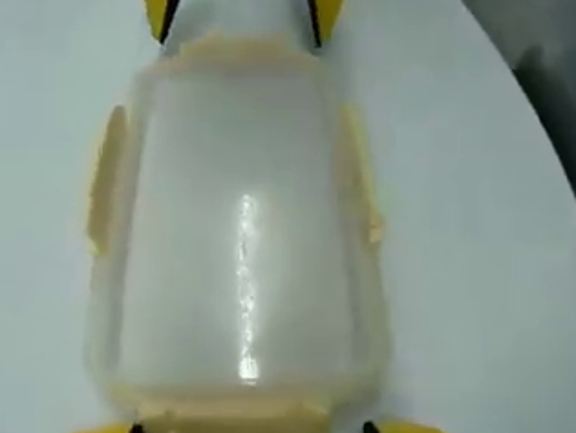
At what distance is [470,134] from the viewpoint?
0.202 metres

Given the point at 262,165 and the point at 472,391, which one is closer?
the point at 472,391

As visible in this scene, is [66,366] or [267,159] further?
[267,159]

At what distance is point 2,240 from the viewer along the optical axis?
0.486ft

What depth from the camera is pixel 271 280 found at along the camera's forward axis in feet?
0.494

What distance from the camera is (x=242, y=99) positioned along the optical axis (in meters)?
0.196

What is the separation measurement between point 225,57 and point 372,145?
0.098m

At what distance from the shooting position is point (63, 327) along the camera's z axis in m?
0.133

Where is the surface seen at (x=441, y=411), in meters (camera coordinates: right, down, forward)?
(0.062, 0.075, 0.130)

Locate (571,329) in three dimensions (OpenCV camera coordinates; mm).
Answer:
(144, 52, 150)

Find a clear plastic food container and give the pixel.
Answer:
[238,245]

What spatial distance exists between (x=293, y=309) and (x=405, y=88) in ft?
0.481

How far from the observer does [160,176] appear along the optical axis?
6.69 inches

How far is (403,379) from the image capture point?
136 mm

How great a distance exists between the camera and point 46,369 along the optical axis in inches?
4.87

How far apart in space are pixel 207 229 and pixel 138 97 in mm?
92

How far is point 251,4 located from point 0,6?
25.5cm

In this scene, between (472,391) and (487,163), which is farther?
(487,163)
